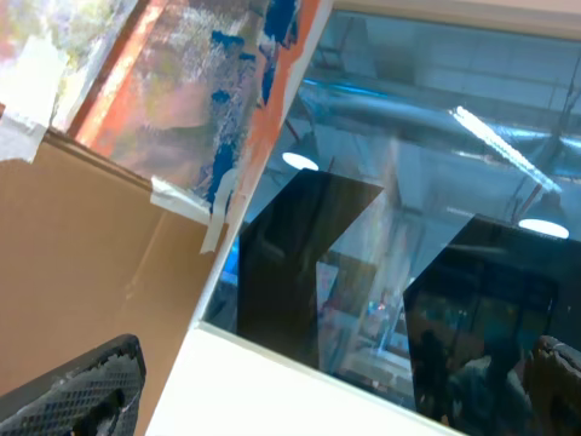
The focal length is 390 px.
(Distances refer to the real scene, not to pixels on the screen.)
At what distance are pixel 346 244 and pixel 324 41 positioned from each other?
0.537 metres

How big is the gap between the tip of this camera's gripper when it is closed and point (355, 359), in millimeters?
755

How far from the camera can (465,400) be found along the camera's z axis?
2.336 feet

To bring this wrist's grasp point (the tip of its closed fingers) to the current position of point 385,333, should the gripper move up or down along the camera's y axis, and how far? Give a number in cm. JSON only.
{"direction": "down", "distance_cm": 20.3}

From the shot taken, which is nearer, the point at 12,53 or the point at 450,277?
the point at 12,53

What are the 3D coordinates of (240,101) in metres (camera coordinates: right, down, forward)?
(-0.100, -0.238, 0.815)

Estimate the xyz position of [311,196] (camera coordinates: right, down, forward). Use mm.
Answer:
(51, -49, 913)

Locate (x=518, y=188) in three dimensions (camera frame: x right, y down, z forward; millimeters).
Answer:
(482, -63, 782)

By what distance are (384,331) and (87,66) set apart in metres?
0.674

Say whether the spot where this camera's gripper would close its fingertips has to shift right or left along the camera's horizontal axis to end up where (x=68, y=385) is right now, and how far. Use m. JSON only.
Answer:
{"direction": "left", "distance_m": 0.049}

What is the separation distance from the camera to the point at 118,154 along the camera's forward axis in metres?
0.608

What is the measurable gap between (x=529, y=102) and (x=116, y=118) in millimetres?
818

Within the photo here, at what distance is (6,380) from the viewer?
55.9 cm

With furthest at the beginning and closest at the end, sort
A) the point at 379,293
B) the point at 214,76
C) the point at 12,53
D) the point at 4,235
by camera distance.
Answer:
the point at 379,293 > the point at 214,76 > the point at 4,235 > the point at 12,53

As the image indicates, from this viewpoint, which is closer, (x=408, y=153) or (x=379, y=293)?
(x=379, y=293)

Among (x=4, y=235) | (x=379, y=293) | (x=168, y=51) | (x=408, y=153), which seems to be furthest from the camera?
(x=408, y=153)

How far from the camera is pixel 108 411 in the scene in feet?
0.287

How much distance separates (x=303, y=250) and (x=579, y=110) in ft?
2.223

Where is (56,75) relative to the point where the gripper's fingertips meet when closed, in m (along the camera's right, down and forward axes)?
(-0.292, -0.207, 0.412)

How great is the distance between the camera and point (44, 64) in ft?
1.613

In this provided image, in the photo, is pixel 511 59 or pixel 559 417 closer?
pixel 559 417

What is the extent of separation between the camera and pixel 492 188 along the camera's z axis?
797 mm

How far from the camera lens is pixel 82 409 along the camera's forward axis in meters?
0.079

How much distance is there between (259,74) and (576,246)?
74.0 cm

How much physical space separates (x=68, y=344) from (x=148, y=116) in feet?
1.198

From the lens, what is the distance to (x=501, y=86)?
844 mm

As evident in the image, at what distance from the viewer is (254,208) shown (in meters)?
0.951
